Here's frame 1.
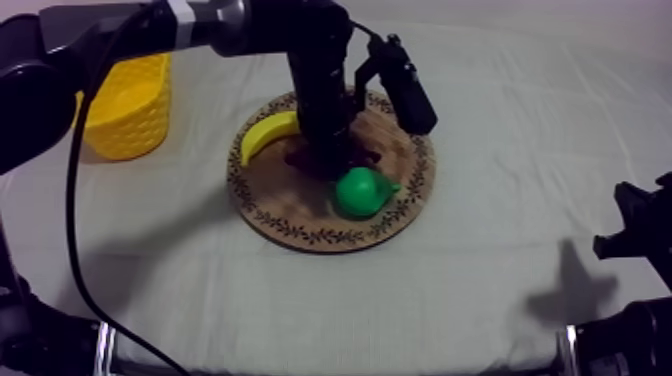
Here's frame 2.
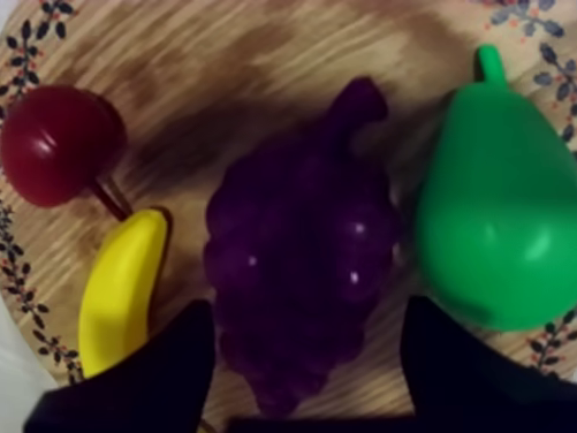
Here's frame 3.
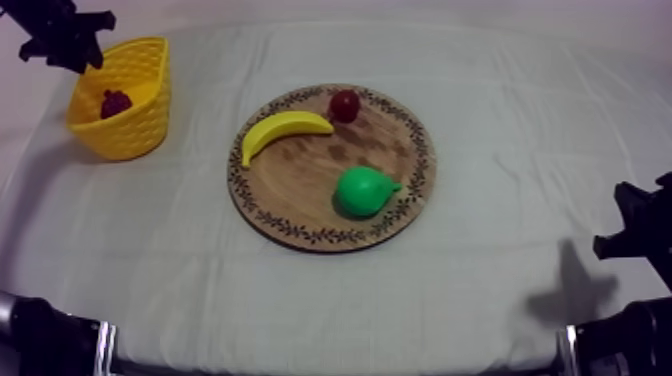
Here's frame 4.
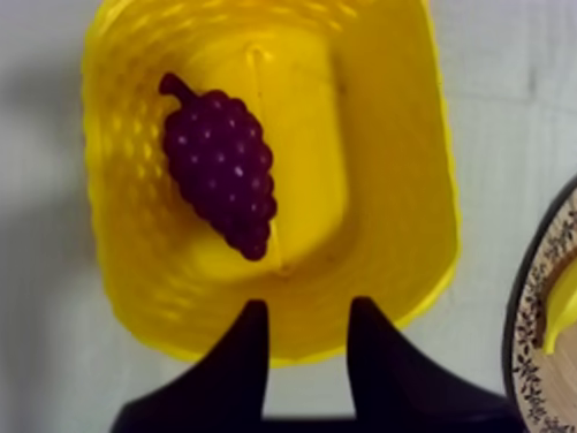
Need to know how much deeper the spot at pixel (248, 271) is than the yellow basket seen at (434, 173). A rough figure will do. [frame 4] Roughly 94 millimetres
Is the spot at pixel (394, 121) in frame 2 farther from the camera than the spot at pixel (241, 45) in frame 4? No
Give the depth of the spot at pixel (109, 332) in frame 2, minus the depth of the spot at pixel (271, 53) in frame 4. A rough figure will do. -147 millimetres
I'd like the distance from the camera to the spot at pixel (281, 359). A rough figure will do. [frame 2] Roughly 147 millimetres
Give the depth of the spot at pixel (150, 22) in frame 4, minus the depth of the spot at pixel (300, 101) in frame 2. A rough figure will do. 84 millimetres
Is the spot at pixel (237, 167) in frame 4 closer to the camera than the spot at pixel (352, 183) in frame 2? No
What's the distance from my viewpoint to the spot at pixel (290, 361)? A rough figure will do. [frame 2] Roughly 147 millimetres
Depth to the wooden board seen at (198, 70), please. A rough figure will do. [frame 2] Roughly 174 millimetres
